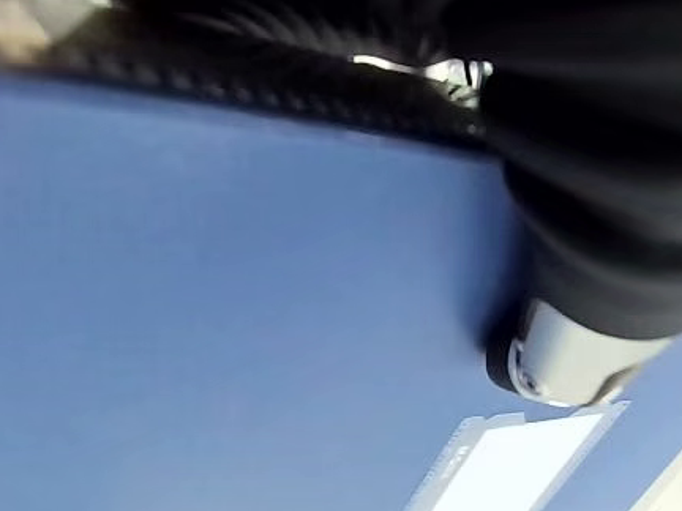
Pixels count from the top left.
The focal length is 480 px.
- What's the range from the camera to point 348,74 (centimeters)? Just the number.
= 7.6
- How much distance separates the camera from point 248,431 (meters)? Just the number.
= 0.092
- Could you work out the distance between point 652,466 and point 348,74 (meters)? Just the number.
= 0.174
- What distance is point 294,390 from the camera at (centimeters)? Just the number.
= 9.0
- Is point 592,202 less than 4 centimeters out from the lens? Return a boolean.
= False
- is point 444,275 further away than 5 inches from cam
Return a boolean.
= False
